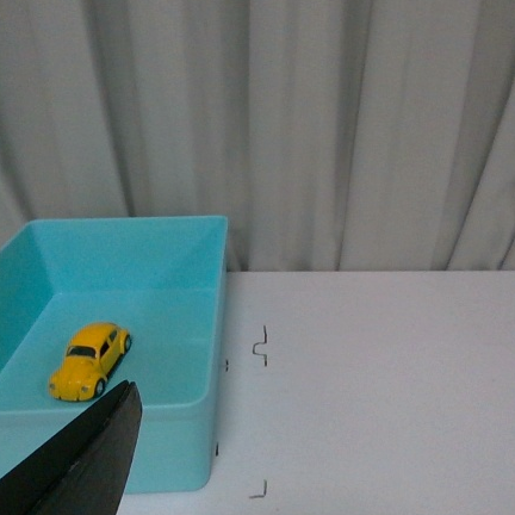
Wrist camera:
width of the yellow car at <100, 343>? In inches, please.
~1.8 inches.
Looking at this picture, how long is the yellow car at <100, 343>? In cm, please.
~8.5 centimeters.
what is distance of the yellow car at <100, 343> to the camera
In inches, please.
~17.7 inches.
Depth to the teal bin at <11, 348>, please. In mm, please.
~497 millimeters.
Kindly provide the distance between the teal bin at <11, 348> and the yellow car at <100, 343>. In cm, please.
~12.3 centimeters.
